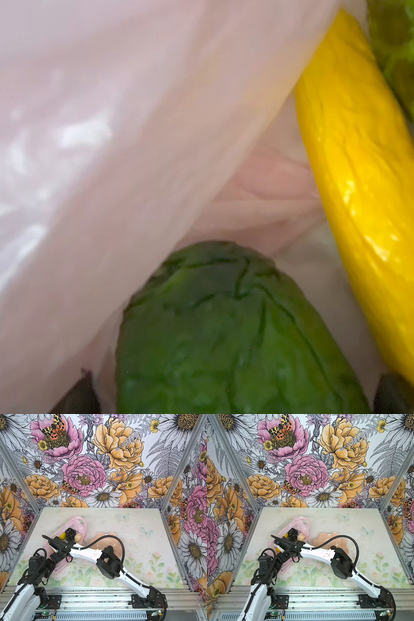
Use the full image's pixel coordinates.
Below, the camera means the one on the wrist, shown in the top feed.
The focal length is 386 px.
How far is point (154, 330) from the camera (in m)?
0.080
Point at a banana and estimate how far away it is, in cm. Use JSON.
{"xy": [413, 241], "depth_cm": 8.5}
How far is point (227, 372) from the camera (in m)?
0.073
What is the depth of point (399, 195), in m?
0.087
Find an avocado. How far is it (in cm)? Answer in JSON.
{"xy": [247, 379], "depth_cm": 7.2}
